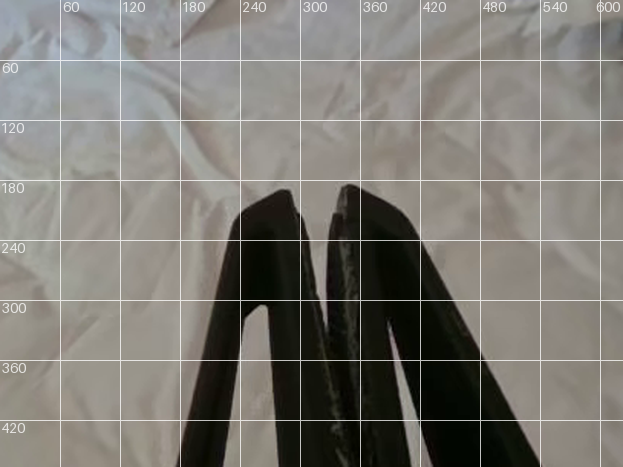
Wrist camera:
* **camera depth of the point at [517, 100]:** 96.9 cm
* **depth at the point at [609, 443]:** 67.9 cm
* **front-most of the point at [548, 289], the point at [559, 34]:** The point at [548, 289]
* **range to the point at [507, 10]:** 109.2 cm
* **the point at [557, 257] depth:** 81.4 cm
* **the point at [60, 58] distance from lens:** 103.2 cm
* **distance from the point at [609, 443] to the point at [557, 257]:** 18.3 cm
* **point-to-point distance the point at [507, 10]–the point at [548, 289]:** 42.0 cm
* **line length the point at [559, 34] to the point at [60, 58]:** 52.5 cm
